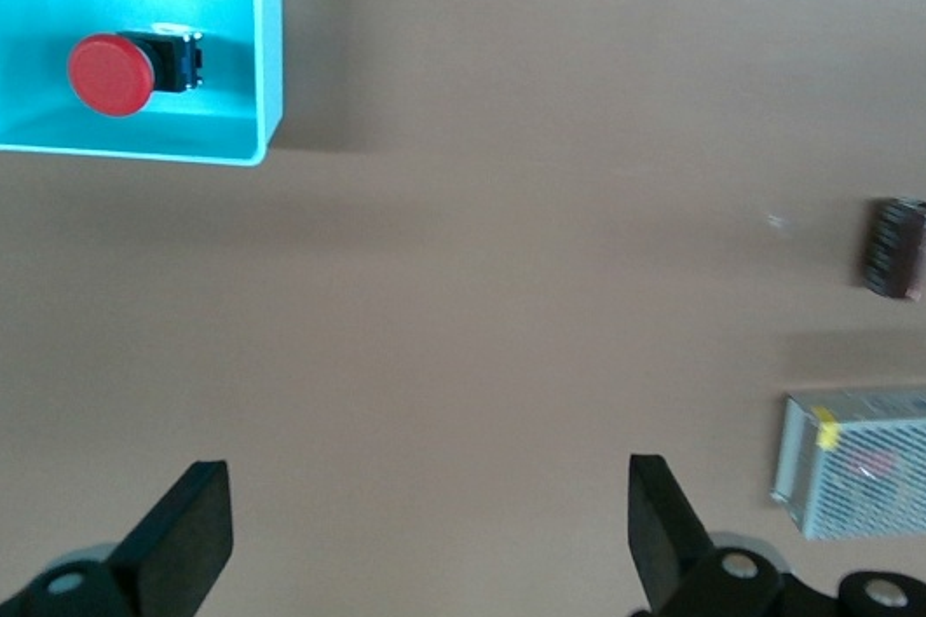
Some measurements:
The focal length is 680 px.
Estimate the left/right move needed to align the gripper with the red button.
Options: right 6.3 inches | left 6.3 inches
=> left 6.3 inches
Compute the distance along the gripper's forward axis from the finger tips to the red button.
Options: 2.9 inches | 6.2 inches
=> 6.2 inches
How much higher or lower than the tool line is the red button, as seen by the wrist camera?
Options: down 4.7 inches | up 4.7 inches
=> up 4.7 inches
